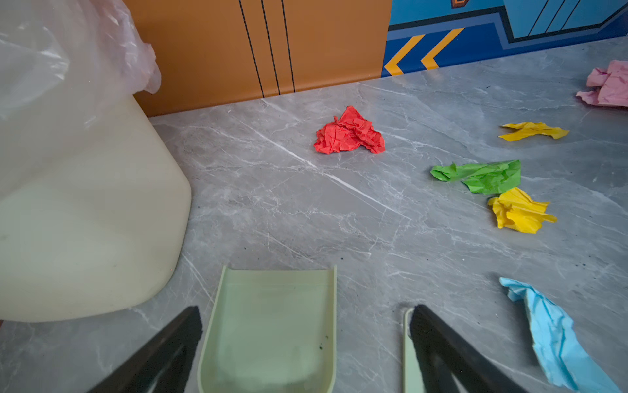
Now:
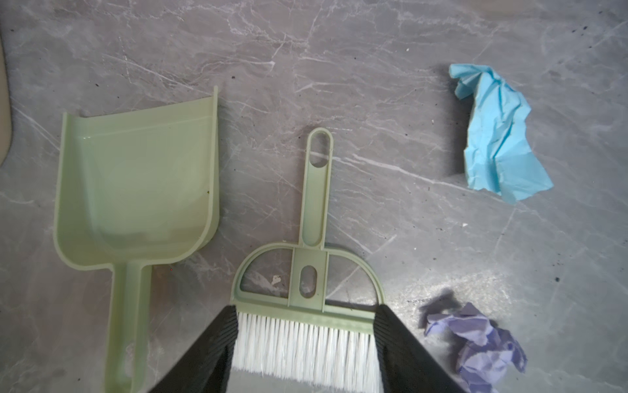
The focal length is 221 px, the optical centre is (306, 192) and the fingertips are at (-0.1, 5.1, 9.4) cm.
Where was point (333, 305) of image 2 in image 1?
out of view
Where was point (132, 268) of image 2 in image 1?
out of view
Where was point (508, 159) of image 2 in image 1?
[572, 360]
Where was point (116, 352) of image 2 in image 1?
out of view
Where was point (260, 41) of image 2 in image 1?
[360, 238]
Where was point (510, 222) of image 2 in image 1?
out of view
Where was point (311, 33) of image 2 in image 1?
[394, 239]
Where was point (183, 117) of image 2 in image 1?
[304, 281]
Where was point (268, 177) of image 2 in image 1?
[370, 342]
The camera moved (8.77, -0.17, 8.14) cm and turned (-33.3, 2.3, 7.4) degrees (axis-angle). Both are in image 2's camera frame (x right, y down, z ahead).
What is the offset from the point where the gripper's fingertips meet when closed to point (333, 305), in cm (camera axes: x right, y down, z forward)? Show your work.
Same point in image 1: out of view, so can't triangulate
Estimated depth ≈ 15.6 cm
Right of the camera ≈ 2.0 cm
Down from the camera ≈ 7.5 cm
Offset = (right, down, depth) − fingertips = (2.0, 7.5, 15.6) − (-0.1, 5.1, 9.4) = (2.1, 2.4, 6.2) cm
Between the fingers? no
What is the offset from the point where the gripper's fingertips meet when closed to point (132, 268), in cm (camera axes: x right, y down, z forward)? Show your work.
Same point in image 1: out of view, so can't triangulate
Estimated depth ≈ 15.0 cm
Right of the camera ≈ -11.8 cm
Down from the camera ≈ 4.8 cm
Offset = (right, down, depth) − fingertips = (-11.8, 4.8, 15.0) − (-0.1, 5.1, 9.4) = (-11.7, -0.3, 5.6) cm
Between the fingers? no
